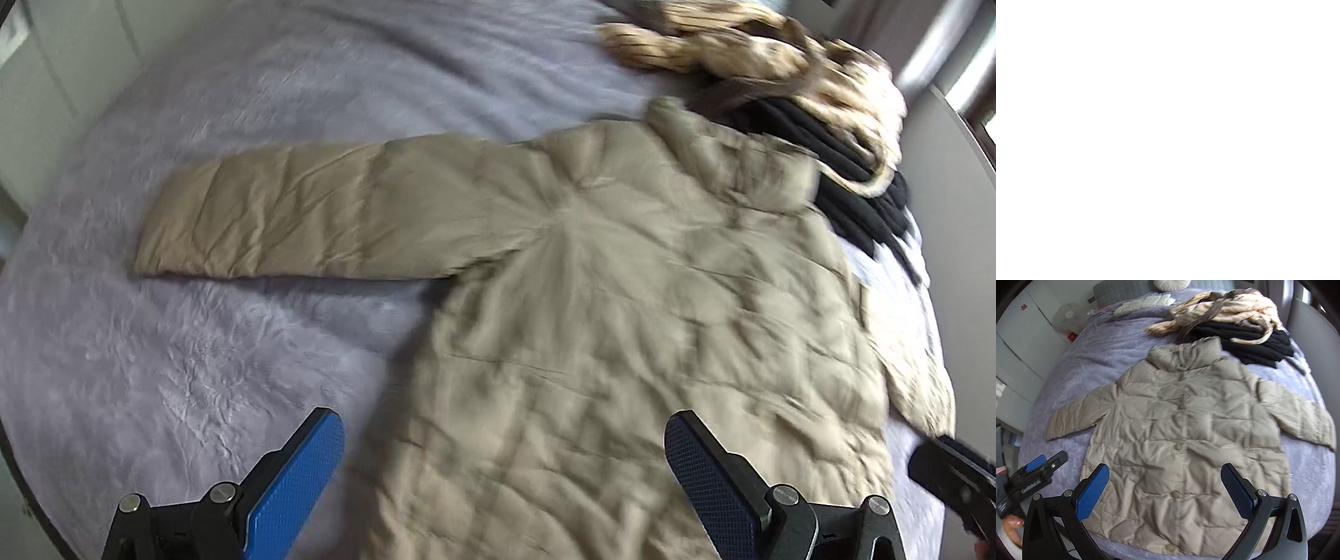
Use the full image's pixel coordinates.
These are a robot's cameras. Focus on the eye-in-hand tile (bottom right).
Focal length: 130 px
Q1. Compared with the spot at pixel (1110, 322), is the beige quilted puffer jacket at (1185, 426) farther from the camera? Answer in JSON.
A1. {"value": false}

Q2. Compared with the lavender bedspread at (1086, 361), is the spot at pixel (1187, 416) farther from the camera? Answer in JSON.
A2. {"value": false}

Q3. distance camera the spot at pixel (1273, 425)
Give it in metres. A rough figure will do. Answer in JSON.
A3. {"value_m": 0.25}

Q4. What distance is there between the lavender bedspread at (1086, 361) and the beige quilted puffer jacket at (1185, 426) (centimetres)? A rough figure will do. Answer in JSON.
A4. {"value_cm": 74}

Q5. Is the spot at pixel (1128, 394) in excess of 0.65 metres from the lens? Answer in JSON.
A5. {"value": false}

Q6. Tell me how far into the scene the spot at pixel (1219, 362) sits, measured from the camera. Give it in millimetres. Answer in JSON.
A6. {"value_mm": 334}

